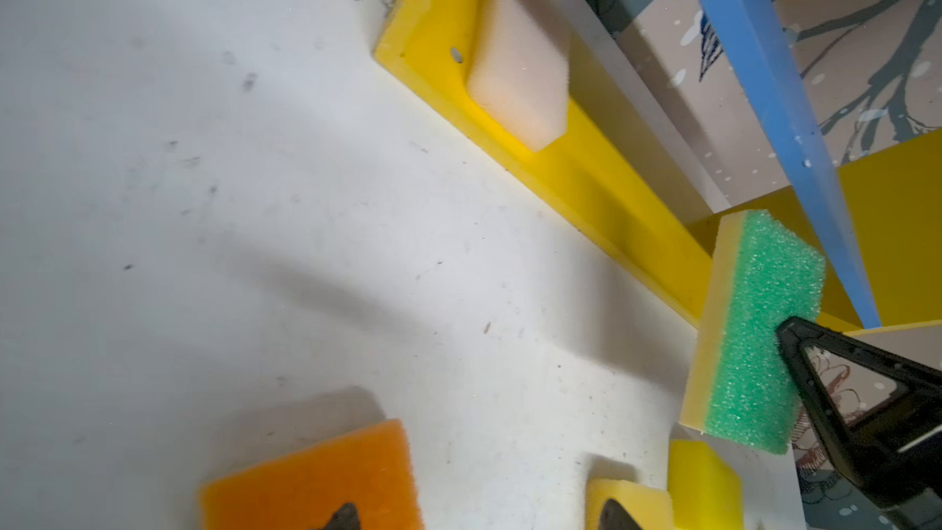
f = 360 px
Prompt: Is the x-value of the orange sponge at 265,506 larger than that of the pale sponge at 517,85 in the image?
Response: no

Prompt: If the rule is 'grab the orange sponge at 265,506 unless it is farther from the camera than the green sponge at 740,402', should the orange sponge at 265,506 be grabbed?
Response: yes

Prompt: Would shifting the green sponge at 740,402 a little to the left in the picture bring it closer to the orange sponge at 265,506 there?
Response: yes

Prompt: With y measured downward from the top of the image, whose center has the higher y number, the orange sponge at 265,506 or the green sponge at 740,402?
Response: the orange sponge

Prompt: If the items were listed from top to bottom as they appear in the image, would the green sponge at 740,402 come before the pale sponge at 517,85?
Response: no

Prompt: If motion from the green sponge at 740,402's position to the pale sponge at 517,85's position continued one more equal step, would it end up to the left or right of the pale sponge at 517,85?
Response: left

